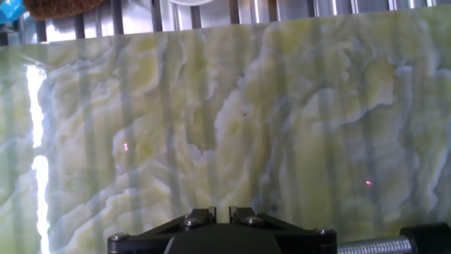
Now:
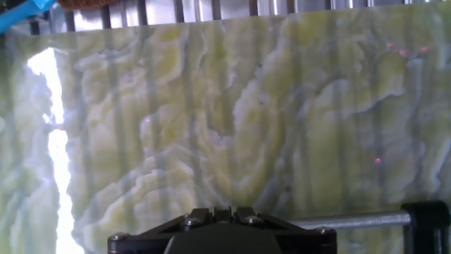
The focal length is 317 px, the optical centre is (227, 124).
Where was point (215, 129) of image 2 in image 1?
[195, 143]
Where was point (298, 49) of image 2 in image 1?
[281, 57]
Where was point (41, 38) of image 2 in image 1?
[10, 49]
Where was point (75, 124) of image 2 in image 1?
[42, 140]
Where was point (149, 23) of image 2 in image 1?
[125, 32]
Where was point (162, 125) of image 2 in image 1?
[137, 139]
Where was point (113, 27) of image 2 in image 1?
[86, 37]
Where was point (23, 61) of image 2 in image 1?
out of view
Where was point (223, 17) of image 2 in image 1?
[203, 26]
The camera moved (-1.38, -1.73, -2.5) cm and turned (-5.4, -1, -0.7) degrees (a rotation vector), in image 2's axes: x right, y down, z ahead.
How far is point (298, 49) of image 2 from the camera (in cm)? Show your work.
Match in image 1: (281, 57)
Lens distortion: small
Corrected for the turn = (281, 57) rotated by (5.4, 1, 0.7) degrees = (289, 26)
Parallax in y = 26 − 49 = -23 px
Pixels from centre = 26 − 124 = -98 px
Depth = (focal length × move down − pixels from centre × move ahead) / parallax = (317 × (-1.73) − (-98) × (-2.5)) / (-23) = (-548.41 − 245) / (-23) = -793.41 / (-23) = 34.5 cm
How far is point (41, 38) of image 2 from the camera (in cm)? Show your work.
Match in image 1: (10, 49)
Lens distortion: small
Corrected for the turn = (10, 49) rotated by (5.4, 1, 0.7) degrees = (13, 15)
Parallax in x = 13 − 41 = -28 px
Pixels from centre = 13 − 227 = -214 px
Depth = (focal length × move right − pixels from centre × move ahead) / parallax = (317 × (-1.38) − (-214) × (-2.5)) / (-28) = (-437.46 − 535) / (-28) = -972.46 / (-28) = 34.7 cm
